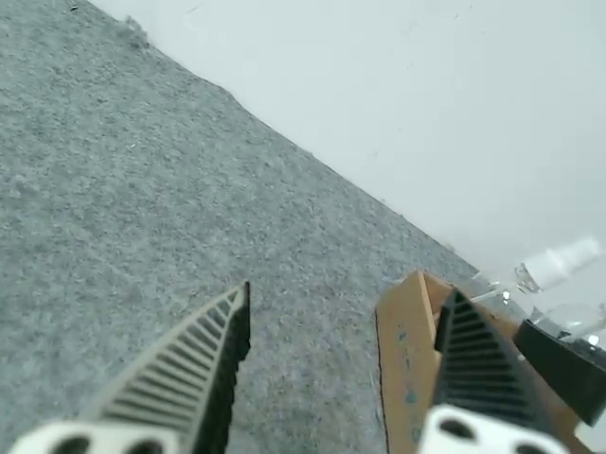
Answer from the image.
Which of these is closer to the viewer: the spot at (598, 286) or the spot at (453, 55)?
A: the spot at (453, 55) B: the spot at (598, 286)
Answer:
A: the spot at (453, 55)
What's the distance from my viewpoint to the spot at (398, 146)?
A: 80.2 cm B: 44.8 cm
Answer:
B: 44.8 cm
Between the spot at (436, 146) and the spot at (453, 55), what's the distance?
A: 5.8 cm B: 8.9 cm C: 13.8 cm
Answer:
B: 8.9 cm
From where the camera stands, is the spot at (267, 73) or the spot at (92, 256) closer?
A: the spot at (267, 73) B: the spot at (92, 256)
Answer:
B: the spot at (92, 256)
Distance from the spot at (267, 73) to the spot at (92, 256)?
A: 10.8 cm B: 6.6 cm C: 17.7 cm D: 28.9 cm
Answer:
D: 28.9 cm
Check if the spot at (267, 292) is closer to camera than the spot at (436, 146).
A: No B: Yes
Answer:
B: Yes
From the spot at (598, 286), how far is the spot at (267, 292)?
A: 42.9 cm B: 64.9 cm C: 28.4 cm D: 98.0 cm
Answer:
A: 42.9 cm
